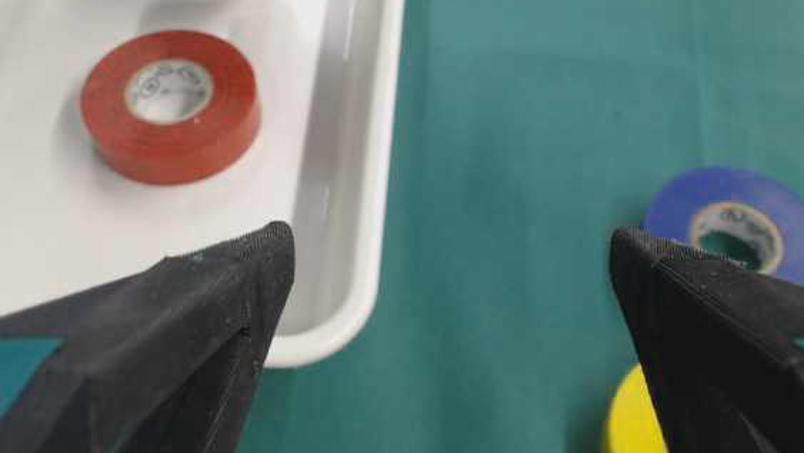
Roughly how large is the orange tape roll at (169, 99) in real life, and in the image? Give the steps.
True size ≈ 7.2 cm
Edges: (84, 120), (255, 95)
Apparent size = √((255 - 84)² + (120 - 95)²) = 173 px
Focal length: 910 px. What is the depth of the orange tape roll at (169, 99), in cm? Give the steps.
Depth = focal length · true size / apparent size = 910 · 7.2 / 173 = 37.9 cm
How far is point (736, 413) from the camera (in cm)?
13.1
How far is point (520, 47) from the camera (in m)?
0.445
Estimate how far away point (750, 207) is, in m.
0.378
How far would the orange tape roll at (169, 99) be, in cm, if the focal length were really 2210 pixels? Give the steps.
Depth = focal length · true size / apparent size = 2210 · 7.2 / 173 = 92.0 cm
